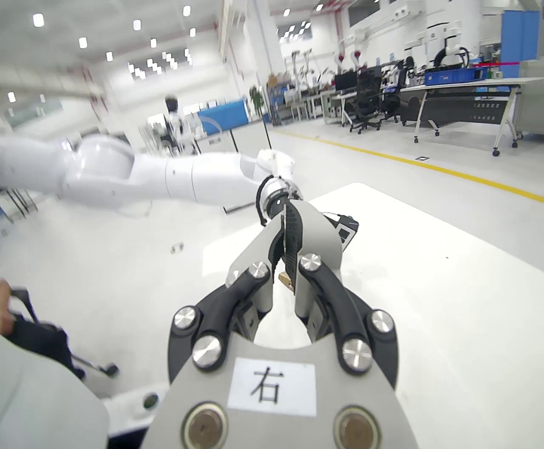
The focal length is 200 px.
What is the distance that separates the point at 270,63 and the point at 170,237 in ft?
16.14

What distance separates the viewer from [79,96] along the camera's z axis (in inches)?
180.79

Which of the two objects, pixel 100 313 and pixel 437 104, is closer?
pixel 100 313

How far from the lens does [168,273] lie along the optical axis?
1806 millimetres

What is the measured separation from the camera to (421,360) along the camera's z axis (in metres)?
0.26

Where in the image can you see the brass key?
(284, 277)

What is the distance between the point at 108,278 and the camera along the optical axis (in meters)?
2.02

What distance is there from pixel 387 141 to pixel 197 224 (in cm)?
310.6

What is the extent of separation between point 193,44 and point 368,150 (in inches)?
221.59

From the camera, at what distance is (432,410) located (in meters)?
0.21

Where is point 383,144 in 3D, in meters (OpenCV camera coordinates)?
(1.683, -1.087, 3.098)

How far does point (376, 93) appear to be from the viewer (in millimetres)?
3782

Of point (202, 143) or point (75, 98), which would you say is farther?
point (75, 98)

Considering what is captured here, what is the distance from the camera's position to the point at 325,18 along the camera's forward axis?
5.64 m

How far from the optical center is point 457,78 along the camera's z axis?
2.15 m

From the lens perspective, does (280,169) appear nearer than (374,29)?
Yes

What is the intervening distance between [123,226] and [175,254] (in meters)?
1.89

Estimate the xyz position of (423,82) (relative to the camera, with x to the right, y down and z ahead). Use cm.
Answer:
(219.8, -196.2, 284.7)
